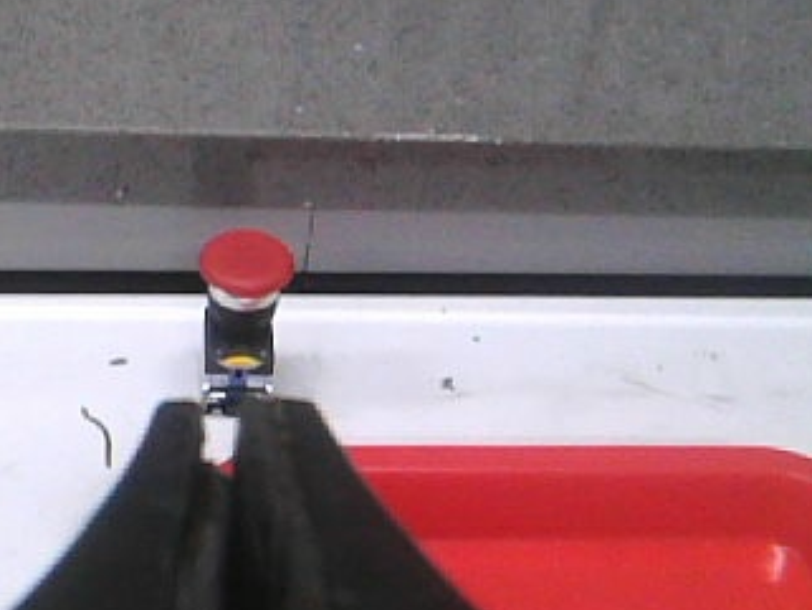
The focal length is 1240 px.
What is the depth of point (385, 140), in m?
0.540
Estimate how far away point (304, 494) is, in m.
0.098
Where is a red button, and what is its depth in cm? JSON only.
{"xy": [249, 264], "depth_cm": 49.2}
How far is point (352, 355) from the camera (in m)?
0.566
